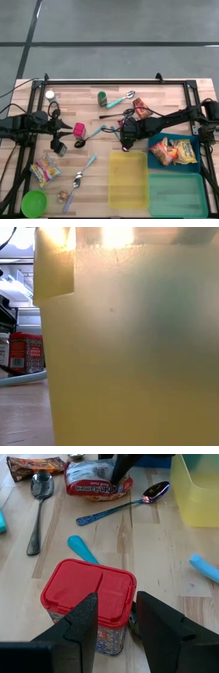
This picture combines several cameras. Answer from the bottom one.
Prompt: right shift needed to reach the red-lidded jar at (77, 583)?
Response: no

Prompt: Tell me whether the jaws would still fall short of the red-lidded jar at (77, 583) once pushed 6.7 cm along their axis.
Response: no

